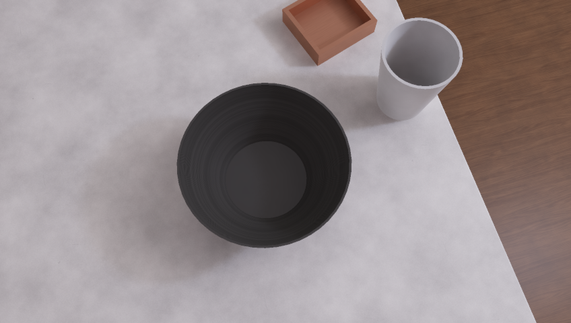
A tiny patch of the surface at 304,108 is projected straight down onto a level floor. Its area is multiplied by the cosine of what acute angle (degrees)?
59

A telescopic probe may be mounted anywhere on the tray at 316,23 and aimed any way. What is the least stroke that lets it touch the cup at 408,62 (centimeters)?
5.8

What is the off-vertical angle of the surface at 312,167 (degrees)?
39

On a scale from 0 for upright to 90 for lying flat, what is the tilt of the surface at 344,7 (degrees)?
89

